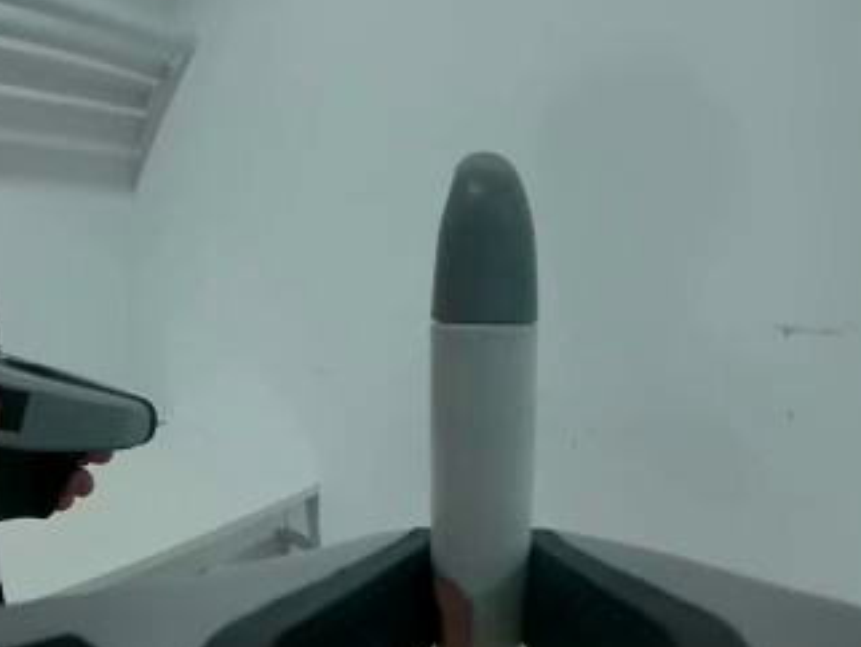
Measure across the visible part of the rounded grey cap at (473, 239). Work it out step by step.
Actual size ≈ 2.0 cm
Edges: (439, 239), (533, 239)
Size in the image = 533 − 439 = 94 px
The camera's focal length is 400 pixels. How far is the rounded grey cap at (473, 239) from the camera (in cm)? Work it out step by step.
Depth = focal length × actual size / size in the image = 400 × 2.0 / 94 = 8.5 cm
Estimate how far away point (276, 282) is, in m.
0.83
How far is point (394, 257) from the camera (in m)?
0.67
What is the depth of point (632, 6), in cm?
45.5
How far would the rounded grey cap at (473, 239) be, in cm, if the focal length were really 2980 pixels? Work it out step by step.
Depth = focal length × actual size / size in the image = 2980 × 2.0 / 94 = 63.4 cm
